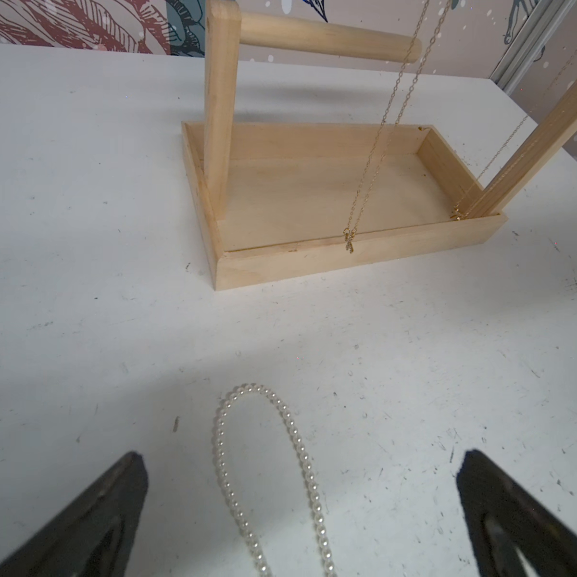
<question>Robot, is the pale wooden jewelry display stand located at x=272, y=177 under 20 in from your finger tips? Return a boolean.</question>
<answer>true</answer>
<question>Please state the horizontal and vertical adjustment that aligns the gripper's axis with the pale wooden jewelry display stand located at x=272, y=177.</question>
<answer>1.2 in to the left, 1.1 in up</answer>
